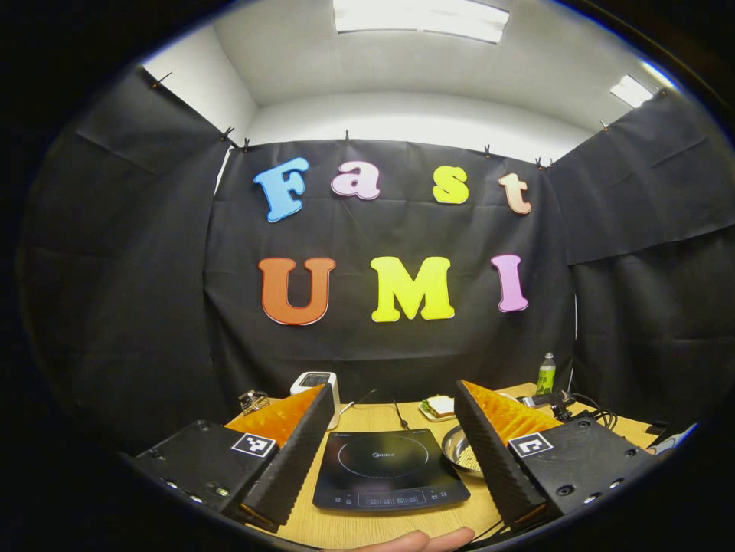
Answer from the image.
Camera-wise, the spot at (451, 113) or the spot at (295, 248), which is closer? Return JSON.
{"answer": "spot at (295, 248)"}
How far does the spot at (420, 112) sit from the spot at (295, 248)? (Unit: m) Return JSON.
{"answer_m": 1.239}
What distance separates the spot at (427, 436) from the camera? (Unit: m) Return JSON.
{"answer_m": 0.486}
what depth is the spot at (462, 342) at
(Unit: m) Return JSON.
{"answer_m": 0.907}
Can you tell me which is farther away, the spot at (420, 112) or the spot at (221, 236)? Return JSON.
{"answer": "spot at (420, 112)"}
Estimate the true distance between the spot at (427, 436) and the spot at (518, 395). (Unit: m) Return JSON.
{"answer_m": 0.451}
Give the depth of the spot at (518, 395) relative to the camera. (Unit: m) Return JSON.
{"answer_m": 0.676}
